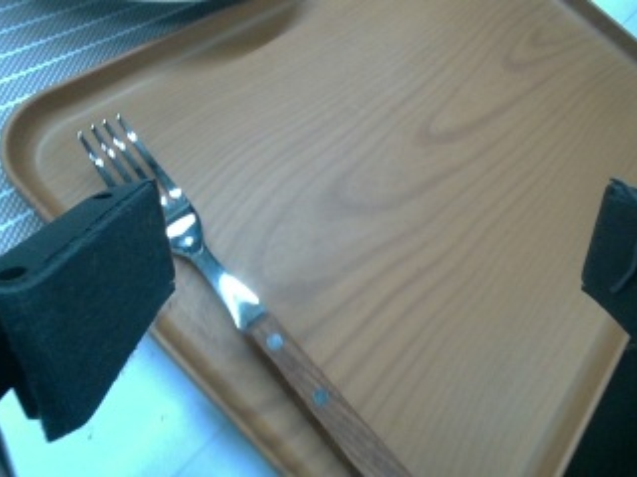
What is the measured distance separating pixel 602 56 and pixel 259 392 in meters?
0.335

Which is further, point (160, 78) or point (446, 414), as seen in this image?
point (160, 78)

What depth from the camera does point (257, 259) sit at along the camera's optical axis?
0.624 ft

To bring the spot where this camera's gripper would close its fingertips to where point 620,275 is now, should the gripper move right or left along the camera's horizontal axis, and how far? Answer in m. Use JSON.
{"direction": "right", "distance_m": 0.045}

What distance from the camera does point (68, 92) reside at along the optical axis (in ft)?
0.644

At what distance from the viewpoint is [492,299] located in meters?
0.206

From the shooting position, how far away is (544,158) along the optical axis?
0.251 meters

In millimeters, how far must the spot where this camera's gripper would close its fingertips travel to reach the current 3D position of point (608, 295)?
54

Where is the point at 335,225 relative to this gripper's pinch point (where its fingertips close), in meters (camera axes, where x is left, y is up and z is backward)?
(0.004, 0.002, -0.097)

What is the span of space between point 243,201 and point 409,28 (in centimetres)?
16.5

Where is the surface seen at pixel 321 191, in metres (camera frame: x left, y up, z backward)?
(-0.002, 0.023, -0.210)

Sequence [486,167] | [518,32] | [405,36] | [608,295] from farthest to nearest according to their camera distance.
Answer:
[518,32] → [405,36] → [486,167] → [608,295]

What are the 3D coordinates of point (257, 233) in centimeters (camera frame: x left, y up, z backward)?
(2.7, 0.2, -19.5)

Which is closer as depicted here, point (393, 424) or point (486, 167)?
point (393, 424)

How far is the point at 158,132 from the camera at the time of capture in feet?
0.675

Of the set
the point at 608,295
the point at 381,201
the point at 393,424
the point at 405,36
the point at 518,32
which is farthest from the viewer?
the point at 518,32

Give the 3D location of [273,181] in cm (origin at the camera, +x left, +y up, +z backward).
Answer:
(2.1, 2.7, -20.7)

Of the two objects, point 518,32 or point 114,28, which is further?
point 518,32

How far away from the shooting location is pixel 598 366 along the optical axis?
0.649 ft

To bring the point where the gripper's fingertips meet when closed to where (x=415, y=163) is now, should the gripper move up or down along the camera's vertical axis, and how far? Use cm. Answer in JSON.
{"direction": "up", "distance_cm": 3.5}

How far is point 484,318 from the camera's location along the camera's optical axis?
200 mm

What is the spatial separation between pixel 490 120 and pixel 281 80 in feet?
0.413

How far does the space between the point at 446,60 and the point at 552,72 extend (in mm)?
82

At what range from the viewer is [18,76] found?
0.206m

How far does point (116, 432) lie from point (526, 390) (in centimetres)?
16.9

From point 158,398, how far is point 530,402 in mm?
158

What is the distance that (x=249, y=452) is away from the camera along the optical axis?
6.43 inches
